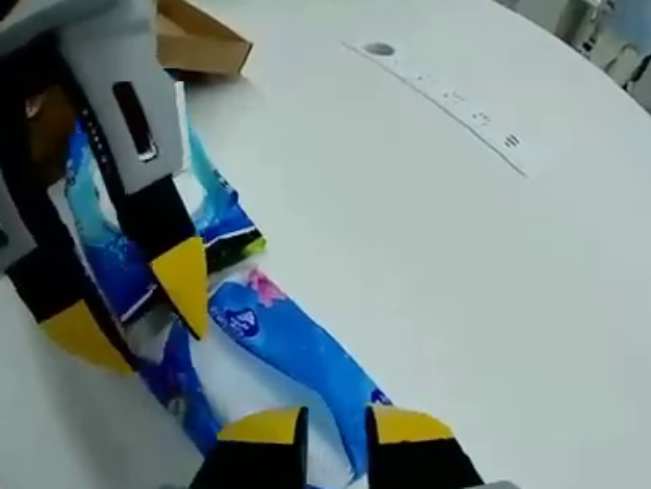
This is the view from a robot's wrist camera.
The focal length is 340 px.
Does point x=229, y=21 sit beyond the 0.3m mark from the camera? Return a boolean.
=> True
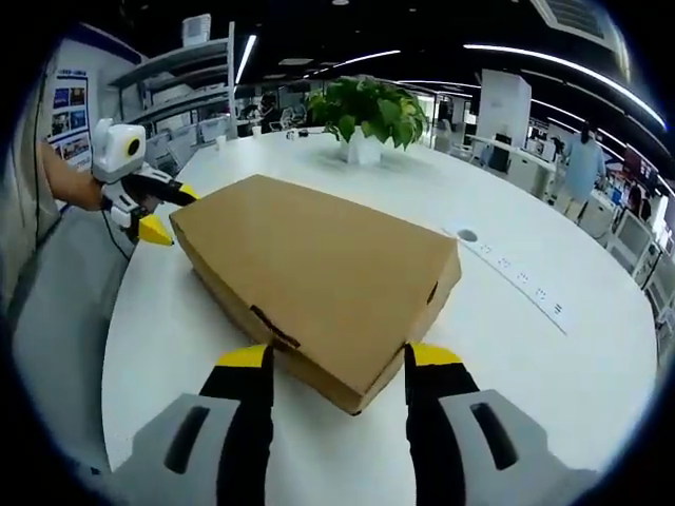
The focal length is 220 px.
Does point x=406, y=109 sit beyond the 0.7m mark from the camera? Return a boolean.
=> False
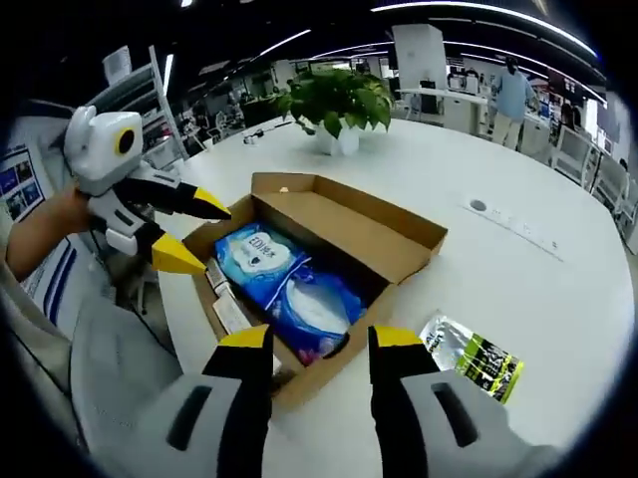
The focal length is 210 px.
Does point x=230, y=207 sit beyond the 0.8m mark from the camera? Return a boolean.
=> False
